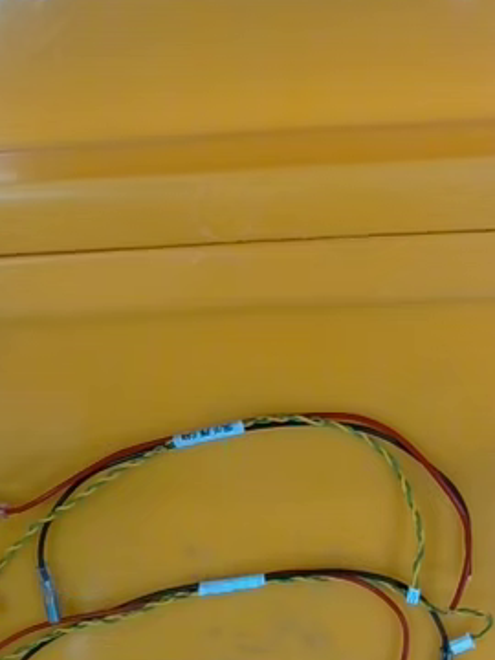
Tell me if pixel (252, 363) is beyond 10 cm from the camera. Return a boolean.
True
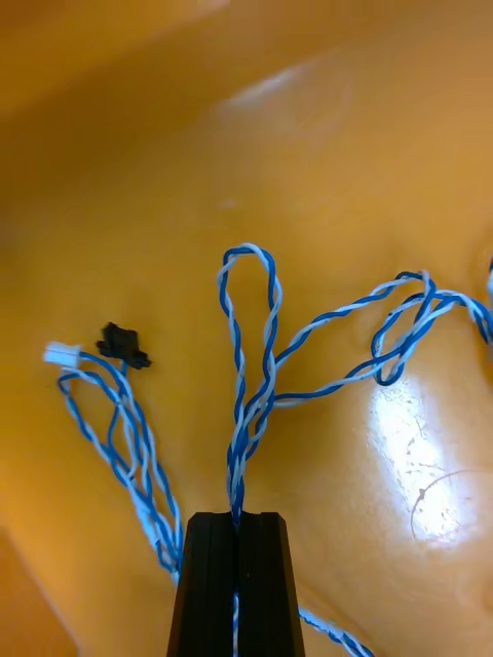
Tell me if pixel (129, 170) is beyond 22 cm from the camera. Return a boolean.
False
